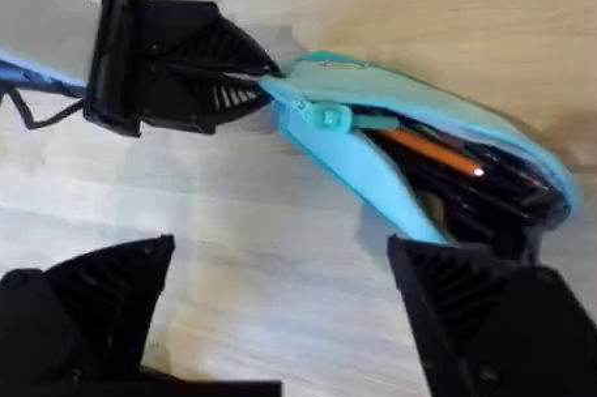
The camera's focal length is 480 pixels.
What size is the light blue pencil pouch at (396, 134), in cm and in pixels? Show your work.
Actual size ≈ 20.5 cm
Endpoints: (296, 62), (530, 231)
Size in the image = sqrt((530 - 296)^2 + (231 - 62)^2) = 289 px
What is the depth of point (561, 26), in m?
0.324
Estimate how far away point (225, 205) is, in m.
0.460
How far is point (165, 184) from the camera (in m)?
0.493
